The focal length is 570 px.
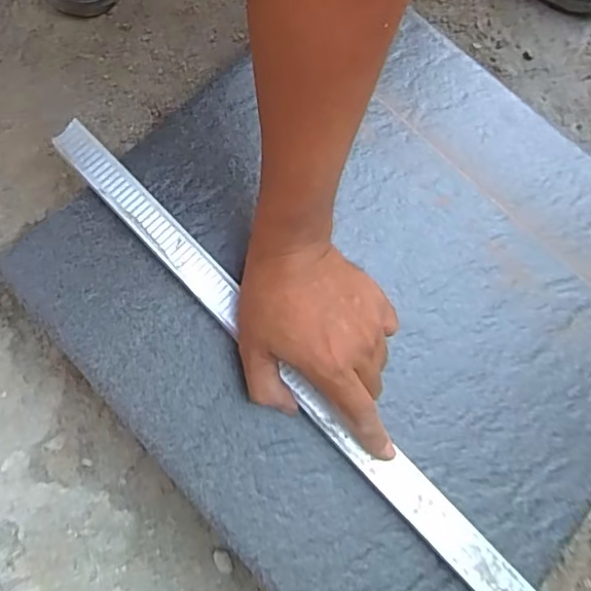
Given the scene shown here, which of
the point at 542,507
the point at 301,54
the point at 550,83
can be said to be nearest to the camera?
the point at 301,54

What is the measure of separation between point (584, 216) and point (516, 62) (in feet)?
0.718

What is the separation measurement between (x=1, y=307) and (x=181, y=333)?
0.555 ft

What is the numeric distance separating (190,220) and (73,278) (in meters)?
0.094

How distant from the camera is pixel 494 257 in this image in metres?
0.462

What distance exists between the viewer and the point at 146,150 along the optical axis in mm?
424

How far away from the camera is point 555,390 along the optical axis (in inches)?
18.06

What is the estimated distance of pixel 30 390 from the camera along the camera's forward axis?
0.451 metres

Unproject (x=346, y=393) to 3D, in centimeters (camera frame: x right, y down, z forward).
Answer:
(2.6, 5.1, 37.1)

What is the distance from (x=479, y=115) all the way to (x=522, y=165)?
0.052m

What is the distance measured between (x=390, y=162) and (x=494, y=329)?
0.468 ft

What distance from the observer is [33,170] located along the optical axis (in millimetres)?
478

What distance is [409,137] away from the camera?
461 millimetres

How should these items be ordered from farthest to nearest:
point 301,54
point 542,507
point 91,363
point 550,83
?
1. point 550,83
2. point 542,507
3. point 91,363
4. point 301,54

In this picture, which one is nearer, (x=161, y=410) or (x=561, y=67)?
(x=161, y=410)

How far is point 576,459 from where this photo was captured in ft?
1.497

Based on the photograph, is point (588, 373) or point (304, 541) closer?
point (304, 541)

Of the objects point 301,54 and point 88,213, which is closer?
point 301,54

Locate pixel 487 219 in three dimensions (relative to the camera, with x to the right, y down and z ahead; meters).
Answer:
(0.144, -0.066, 0.464)

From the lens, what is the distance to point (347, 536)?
1.383 feet

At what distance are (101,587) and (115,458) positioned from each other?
3.15 inches

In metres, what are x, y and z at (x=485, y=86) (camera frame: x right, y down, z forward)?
(0.157, -0.180, 0.479)

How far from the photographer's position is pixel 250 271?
36.9cm
